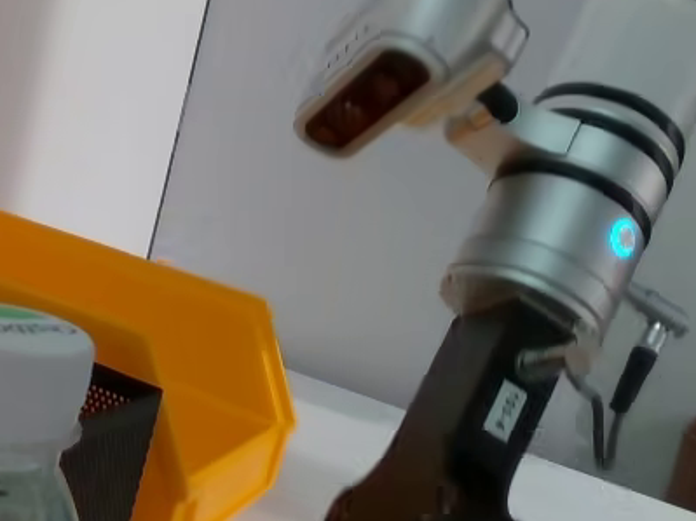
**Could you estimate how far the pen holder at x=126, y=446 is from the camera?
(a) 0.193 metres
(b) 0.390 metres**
b

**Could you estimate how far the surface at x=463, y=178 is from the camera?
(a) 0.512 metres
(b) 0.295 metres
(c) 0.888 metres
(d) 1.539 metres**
c

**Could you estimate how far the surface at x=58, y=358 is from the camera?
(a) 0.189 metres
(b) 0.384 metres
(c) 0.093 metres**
a

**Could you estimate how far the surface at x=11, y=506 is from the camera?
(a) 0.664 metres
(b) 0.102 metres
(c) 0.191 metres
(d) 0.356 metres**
c

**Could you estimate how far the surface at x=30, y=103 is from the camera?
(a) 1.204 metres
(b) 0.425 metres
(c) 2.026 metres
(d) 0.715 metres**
d

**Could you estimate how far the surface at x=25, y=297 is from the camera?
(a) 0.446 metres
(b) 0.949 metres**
a

